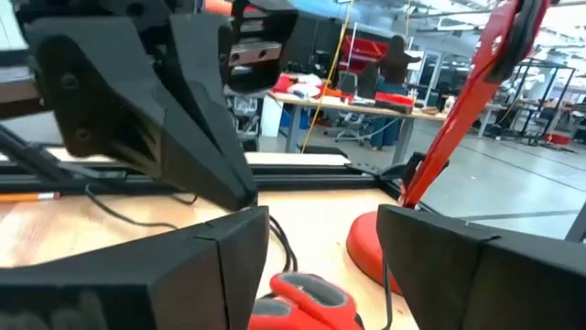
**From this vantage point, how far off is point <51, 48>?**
0.092 m.

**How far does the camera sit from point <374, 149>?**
3.753 m.

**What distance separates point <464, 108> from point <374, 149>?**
3.675 m.

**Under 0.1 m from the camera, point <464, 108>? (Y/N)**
N.

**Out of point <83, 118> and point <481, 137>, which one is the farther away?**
Point <481, 137>.

